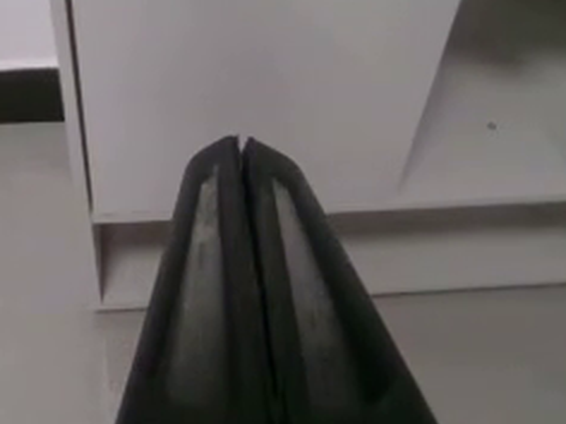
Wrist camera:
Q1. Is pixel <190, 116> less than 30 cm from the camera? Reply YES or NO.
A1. NO

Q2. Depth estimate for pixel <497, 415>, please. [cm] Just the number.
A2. 62.7

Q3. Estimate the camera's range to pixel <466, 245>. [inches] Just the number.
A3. 27.8

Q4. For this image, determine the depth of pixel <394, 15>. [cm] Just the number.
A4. 43.8

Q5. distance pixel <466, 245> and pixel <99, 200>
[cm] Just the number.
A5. 34.4

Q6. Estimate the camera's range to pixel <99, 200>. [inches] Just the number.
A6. 20.0

